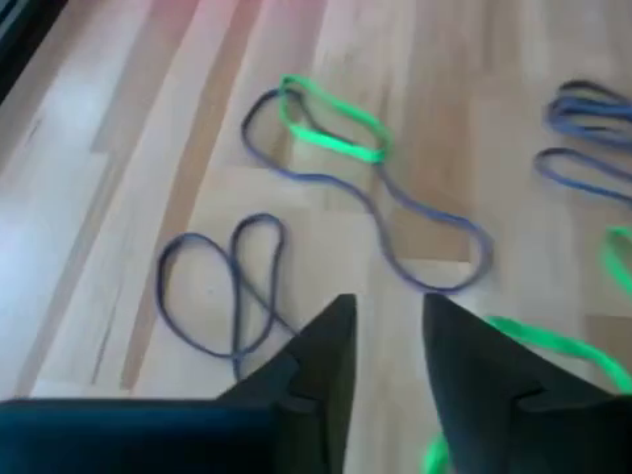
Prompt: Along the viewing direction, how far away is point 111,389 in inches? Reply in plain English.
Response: 7.1 inches from the camera.

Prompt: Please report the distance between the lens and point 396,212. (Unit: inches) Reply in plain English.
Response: Somewhere near 7.8 inches.

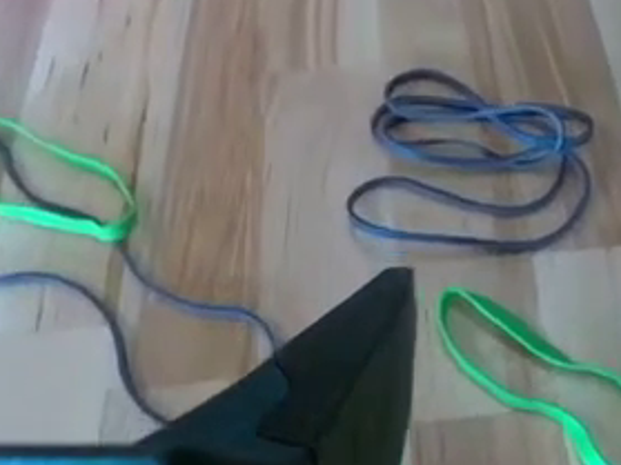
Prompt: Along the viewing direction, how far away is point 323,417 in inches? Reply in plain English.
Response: 2.5 inches from the camera.

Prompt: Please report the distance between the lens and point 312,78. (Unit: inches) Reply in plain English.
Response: Somewhere near 10.9 inches.

